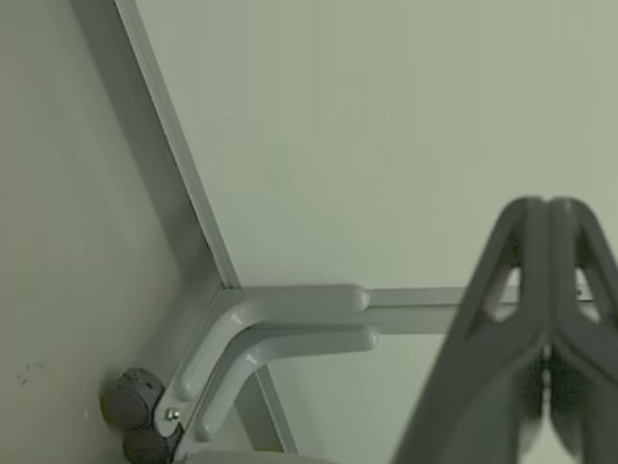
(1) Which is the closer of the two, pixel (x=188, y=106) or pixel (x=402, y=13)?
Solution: pixel (x=402, y=13)
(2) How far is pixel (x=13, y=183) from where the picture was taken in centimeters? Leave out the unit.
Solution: 76.9
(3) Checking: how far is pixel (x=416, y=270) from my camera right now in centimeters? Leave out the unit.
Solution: 91.1
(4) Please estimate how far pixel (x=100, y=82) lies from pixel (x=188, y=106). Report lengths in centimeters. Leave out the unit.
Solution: 9.8
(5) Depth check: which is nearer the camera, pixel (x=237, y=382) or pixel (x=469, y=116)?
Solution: pixel (x=469, y=116)
